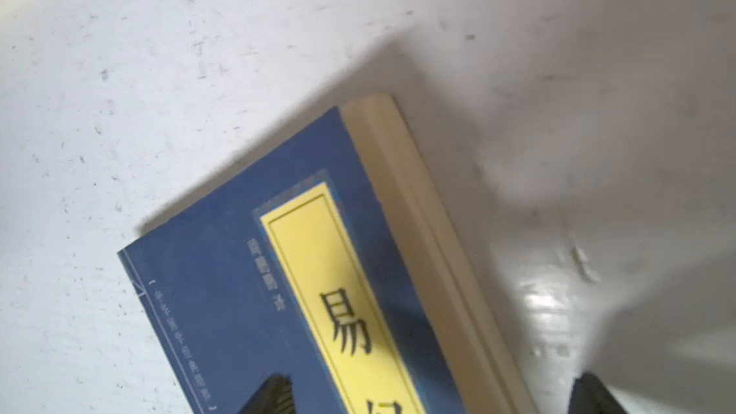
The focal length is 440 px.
The book appears at a camera distance of one hundred fifteen millimetres.
Projected onto the approach axis, the distance from the fingertips to the yellow label comes to twenty-nine millimetres.
The yellow label lies to the gripper's left.
Measured sideways from the fingers, the position of the book is thirty-one millimetres to the left.
